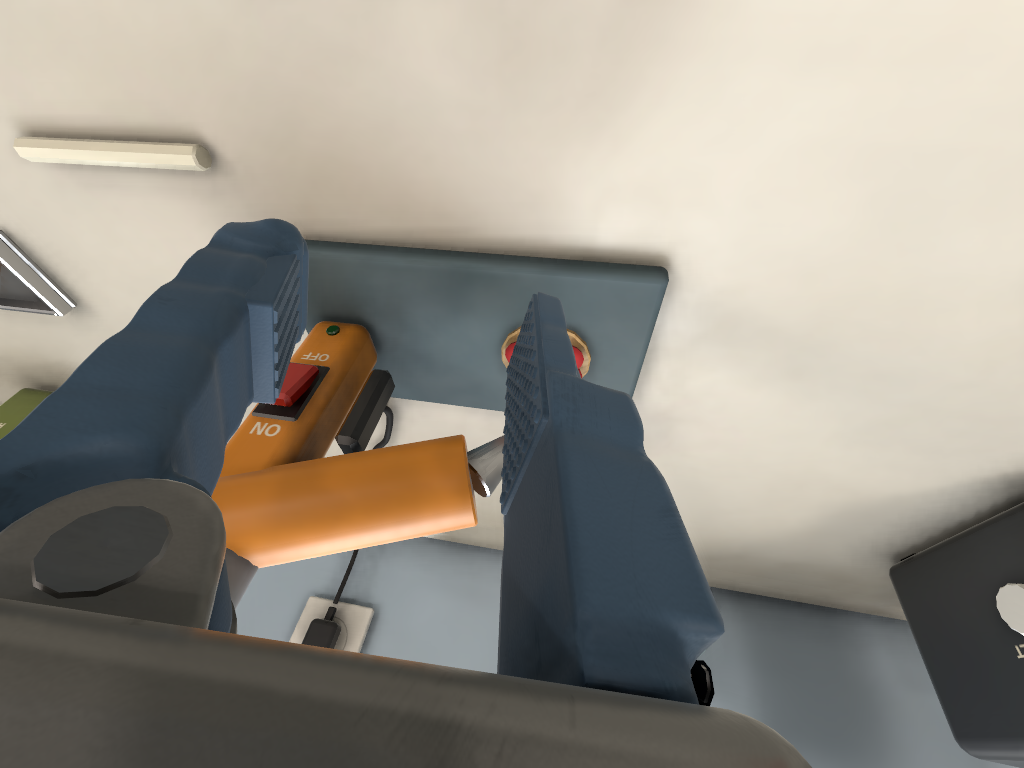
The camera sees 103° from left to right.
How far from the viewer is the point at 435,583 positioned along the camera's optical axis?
1.691ft

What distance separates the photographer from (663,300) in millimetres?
211

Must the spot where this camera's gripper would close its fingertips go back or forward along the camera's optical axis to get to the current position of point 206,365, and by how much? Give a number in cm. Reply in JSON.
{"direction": "back", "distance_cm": 7.6}

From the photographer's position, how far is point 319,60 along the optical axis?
15.8cm

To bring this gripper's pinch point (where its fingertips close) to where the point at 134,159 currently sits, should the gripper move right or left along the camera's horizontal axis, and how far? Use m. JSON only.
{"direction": "left", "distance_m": 0.179}

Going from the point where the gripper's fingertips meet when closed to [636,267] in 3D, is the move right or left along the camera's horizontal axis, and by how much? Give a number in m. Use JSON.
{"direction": "right", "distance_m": 0.057}

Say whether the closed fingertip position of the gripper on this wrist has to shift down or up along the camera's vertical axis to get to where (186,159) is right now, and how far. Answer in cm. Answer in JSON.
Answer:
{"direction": "up", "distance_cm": 8.4}

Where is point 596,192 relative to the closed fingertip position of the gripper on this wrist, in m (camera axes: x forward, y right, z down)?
(0.033, 0.034, -0.064)

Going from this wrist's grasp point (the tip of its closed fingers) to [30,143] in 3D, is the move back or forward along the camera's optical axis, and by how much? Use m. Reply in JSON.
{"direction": "forward", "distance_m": 0.054}

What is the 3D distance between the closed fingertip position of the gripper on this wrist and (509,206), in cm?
7.7

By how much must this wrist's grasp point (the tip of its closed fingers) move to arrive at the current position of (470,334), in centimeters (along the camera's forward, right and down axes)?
(9.3, -2.6, -1.0)

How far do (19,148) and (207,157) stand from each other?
0.096 metres

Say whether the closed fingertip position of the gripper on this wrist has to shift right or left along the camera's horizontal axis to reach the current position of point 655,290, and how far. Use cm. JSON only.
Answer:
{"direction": "right", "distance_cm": 6.6}

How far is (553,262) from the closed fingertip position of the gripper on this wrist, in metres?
0.070

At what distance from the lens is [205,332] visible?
7.2cm

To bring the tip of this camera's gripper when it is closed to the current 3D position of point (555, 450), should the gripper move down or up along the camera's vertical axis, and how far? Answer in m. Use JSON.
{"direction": "down", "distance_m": 0.030}

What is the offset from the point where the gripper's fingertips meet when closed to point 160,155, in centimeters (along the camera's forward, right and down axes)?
(4.5, -16.3, -8.7)

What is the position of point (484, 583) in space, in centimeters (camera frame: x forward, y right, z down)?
(51.4, -3.4, 25.0)
